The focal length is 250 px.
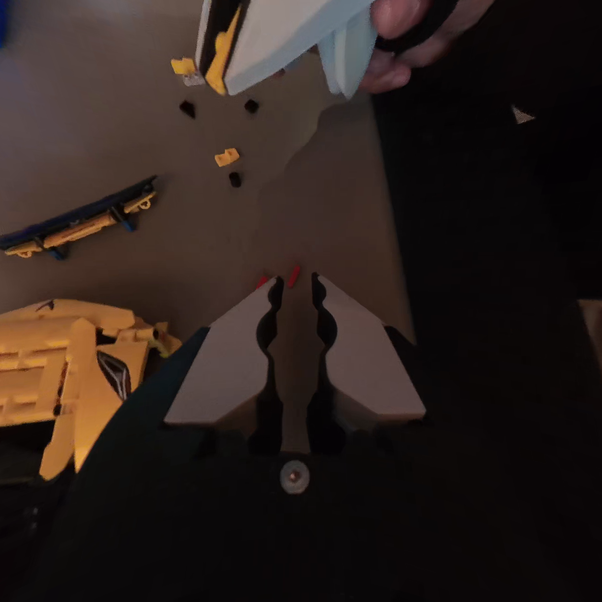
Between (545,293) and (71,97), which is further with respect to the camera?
(71,97)

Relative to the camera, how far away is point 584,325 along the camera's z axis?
152 mm

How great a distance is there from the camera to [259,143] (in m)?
0.196

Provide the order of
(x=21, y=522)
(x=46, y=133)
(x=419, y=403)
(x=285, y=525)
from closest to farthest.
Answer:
(x=285, y=525)
(x=419, y=403)
(x=21, y=522)
(x=46, y=133)

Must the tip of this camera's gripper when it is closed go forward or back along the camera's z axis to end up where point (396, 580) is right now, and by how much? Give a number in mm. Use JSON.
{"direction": "back", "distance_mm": 114}

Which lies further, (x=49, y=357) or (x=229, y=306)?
(x=229, y=306)

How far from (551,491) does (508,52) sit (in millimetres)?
260

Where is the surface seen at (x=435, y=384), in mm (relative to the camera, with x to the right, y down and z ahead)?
(39, 24, 73)

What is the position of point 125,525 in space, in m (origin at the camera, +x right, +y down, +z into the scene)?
(-0.030, 0.039, 0.043)

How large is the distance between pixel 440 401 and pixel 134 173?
0.233m

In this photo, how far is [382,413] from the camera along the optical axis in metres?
0.065

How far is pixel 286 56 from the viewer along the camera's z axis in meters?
0.082

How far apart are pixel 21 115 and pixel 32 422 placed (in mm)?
229

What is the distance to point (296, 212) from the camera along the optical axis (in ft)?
0.605

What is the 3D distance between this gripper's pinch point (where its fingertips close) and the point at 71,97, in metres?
0.235

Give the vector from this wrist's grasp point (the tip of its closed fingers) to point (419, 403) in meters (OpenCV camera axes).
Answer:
(0.032, 0.042, -0.085)

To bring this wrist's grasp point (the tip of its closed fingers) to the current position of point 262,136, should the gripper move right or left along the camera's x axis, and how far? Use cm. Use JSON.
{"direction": "left", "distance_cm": 3.0}

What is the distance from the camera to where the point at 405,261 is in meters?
0.175

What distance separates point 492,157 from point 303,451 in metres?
0.233

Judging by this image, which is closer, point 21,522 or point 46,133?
point 21,522

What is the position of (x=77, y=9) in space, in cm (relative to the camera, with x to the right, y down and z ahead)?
(-19.2, -25.0, 21.7)

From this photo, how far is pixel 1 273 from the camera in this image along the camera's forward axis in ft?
0.547

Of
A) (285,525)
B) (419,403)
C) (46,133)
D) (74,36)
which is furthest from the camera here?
(74,36)

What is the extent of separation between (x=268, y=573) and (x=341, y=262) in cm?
15.8

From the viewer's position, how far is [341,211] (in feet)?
0.609

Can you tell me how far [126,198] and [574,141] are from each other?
29.9cm

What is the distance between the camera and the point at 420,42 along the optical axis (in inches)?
4.28
